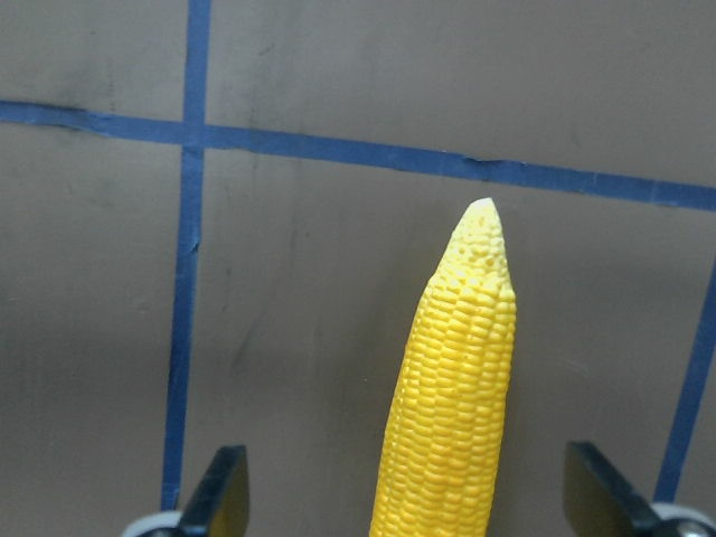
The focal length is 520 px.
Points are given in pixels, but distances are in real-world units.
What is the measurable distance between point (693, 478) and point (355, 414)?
0.522 ft

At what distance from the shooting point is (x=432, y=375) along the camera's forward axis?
0.198 metres

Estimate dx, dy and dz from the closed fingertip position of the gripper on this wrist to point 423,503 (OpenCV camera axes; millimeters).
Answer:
(12, 33, 40)

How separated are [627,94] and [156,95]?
20.0 cm

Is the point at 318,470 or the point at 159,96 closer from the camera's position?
the point at 159,96

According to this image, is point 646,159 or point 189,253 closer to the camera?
point 646,159

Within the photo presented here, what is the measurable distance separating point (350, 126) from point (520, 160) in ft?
0.243

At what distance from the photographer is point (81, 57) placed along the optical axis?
0.747 feet

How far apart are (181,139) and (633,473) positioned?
0.257 m

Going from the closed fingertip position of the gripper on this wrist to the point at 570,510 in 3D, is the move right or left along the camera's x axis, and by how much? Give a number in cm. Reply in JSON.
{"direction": "right", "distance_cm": 4.5}

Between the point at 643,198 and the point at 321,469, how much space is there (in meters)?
0.192

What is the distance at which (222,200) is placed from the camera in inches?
9.19

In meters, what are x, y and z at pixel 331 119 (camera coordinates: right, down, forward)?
(-0.013, -0.064, 0.223)

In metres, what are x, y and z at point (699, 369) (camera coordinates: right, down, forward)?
(0.150, 0.045, 0.229)

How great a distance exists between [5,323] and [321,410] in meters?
0.161

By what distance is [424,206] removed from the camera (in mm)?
227

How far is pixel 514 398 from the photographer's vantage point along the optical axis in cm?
23.9

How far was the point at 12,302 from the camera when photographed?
9.85 inches

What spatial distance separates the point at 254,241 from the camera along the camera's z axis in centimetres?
23.5

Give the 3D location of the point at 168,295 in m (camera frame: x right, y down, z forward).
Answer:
(-0.091, 0.013, 0.243)

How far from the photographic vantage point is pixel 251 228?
0.235 metres

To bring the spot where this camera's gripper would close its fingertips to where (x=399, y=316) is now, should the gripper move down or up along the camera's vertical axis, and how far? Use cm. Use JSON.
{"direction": "up", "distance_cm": 3.6}

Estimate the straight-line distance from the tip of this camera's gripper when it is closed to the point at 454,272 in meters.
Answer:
0.073

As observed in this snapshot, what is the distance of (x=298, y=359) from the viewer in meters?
0.244

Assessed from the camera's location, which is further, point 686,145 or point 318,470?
point 318,470
